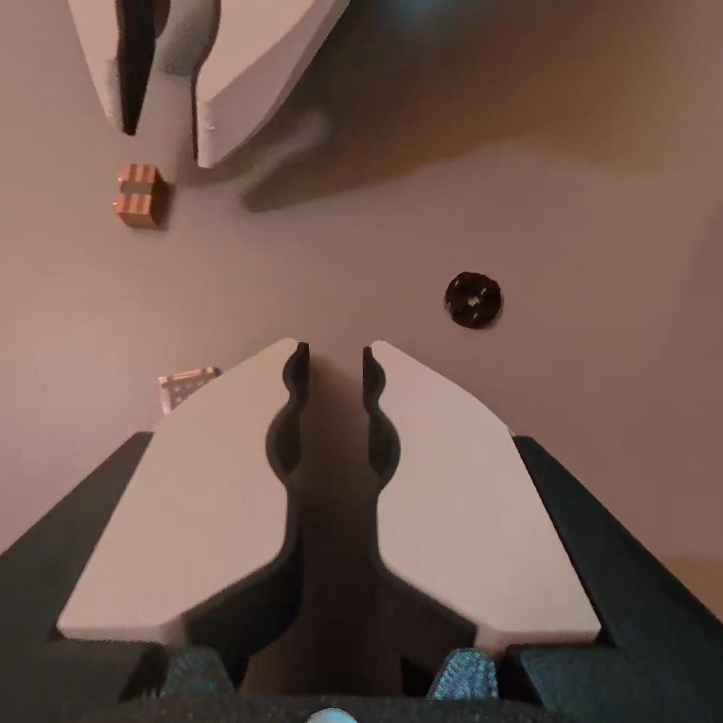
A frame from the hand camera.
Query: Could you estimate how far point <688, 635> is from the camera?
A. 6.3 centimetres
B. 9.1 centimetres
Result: A
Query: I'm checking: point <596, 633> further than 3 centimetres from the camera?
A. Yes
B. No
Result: A
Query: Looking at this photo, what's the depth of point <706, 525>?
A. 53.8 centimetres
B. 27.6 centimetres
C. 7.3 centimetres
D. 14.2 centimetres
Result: D
